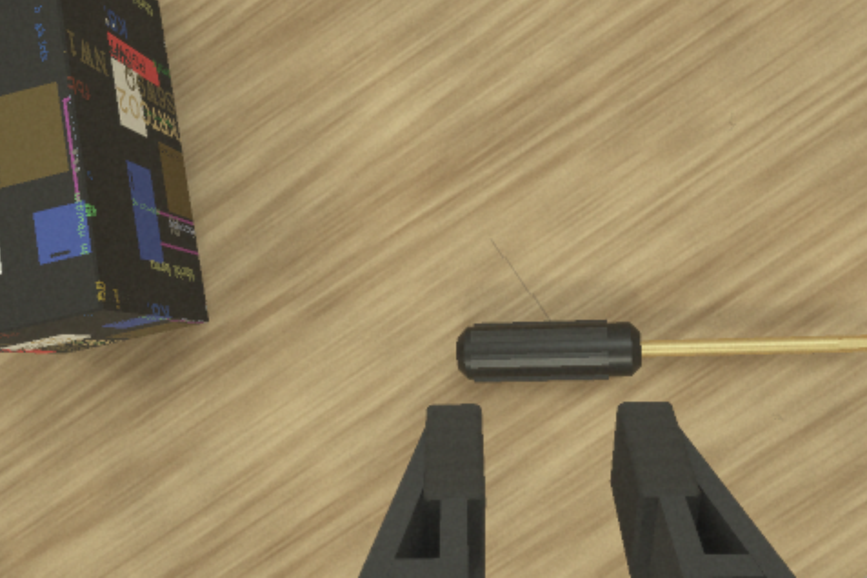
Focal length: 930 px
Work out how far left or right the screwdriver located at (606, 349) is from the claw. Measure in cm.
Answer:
3.5 to the right
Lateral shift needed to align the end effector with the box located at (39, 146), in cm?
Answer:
12.7 to the left
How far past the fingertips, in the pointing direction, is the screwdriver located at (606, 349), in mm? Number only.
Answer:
147
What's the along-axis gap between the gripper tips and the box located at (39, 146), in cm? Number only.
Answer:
16.1
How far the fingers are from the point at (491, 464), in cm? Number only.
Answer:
19.8
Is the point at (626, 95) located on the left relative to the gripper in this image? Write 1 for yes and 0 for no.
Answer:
0
